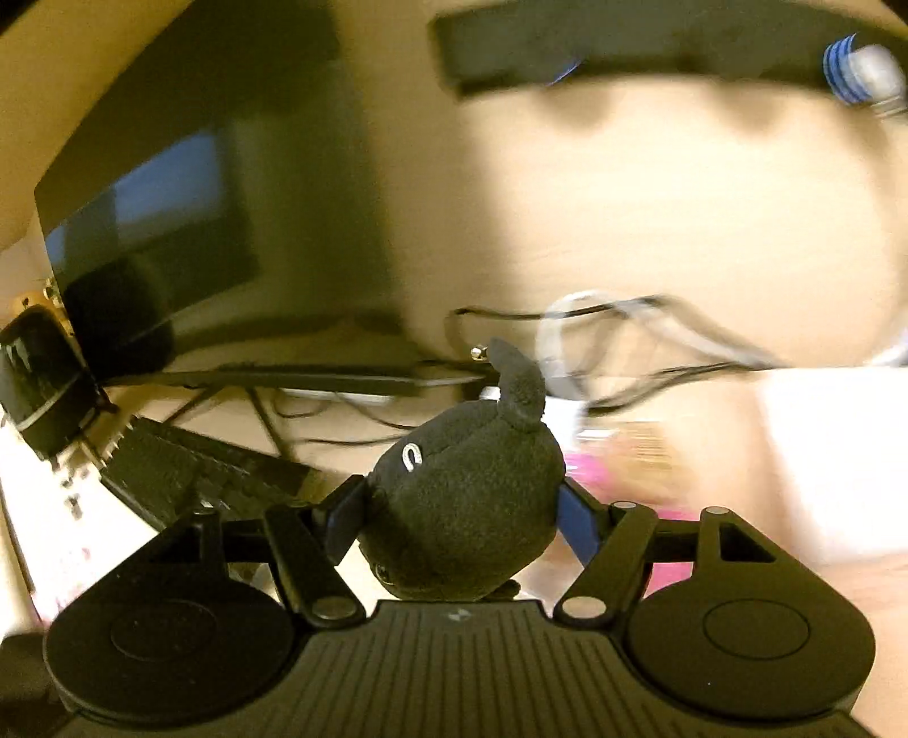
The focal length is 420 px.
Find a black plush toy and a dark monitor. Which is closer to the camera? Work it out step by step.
Black plush toy: pixel (465, 500), depth ≈ 11.4 cm
Dark monitor: pixel (186, 227), depth ≈ 39.1 cm
Depths: 11.4 < 39.1
Answer: black plush toy
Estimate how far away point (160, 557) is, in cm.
6.1
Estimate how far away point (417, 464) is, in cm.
12.0
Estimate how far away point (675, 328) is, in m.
0.35
